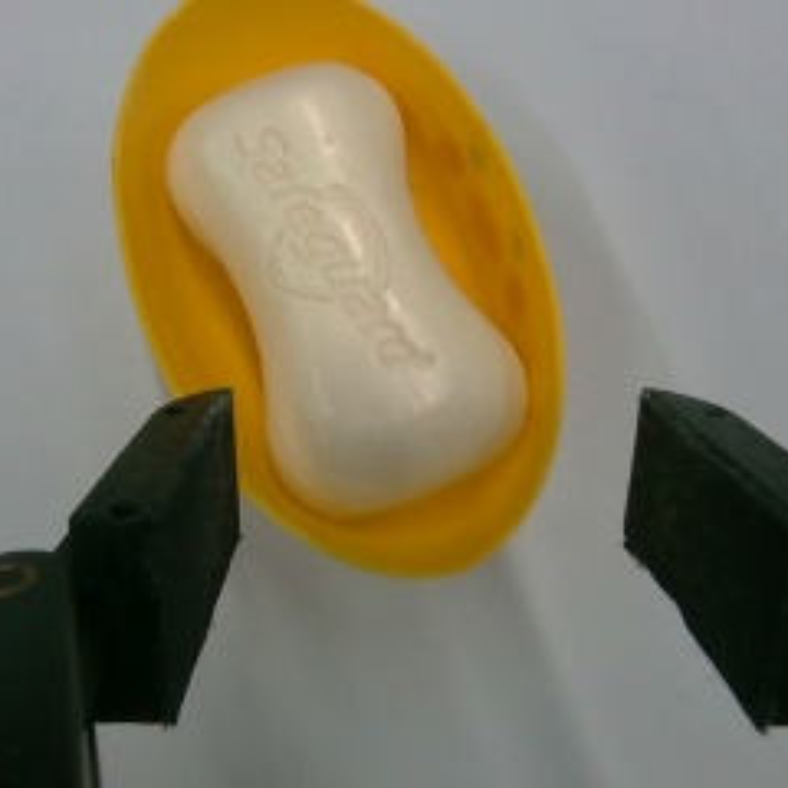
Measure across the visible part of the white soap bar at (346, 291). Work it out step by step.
Real span ~ 9.8 cm
Edges: (259, 81), (431, 493)
Apparent span = sqrt((431 - 259)**2 + (493 - 81)**2) = 446 px
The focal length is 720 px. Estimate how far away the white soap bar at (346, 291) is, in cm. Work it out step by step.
Depth = focal length * real span / apparent span = 720 * 9.8 / 446 = 15.8 cm
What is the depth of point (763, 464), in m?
0.077
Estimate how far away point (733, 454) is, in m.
0.080
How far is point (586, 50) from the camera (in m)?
0.211
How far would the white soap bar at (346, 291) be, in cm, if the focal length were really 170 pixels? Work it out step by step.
Depth = focal length * real span / apparent span = 170 * 9.8 / 446 = 3.7 cm
